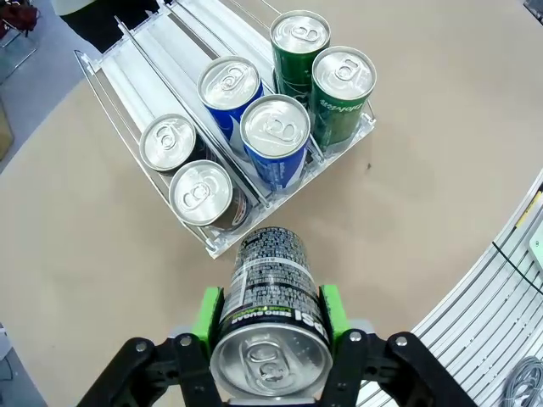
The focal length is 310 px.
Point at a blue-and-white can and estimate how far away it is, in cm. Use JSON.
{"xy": [276, 126], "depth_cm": 21.9}
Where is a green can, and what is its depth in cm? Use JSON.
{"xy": [344, 72], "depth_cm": 22.3}
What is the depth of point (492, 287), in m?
0.442
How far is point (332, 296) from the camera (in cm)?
13.4
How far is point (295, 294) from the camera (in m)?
0.123
